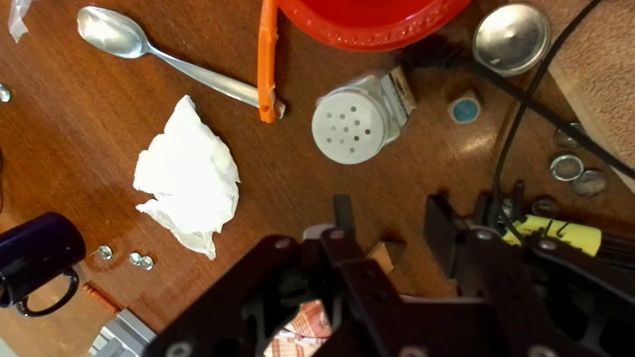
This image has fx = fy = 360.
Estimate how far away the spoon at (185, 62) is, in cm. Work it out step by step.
True span ≈ 17.5 cm
Edge pixels: (77, 17), (257, 92)
Apparent span = √((257 - 77)² + (92 - 17)²) = 195 px
Depth = focal length · true span / apparent span = 360 · 17.5 / 195 = 32.3 cm
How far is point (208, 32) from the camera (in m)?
0.311
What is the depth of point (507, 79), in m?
0.247
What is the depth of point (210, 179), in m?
0.351
